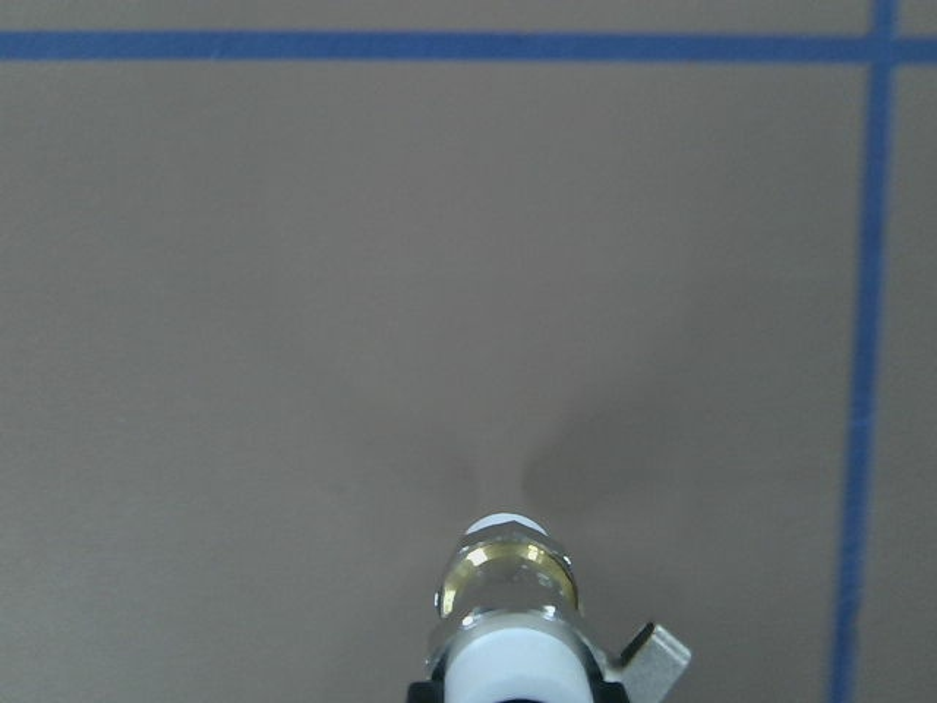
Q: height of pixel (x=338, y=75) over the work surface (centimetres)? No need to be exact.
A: Its height is 0cm.
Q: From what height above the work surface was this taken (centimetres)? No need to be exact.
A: The camera is at 26cm.
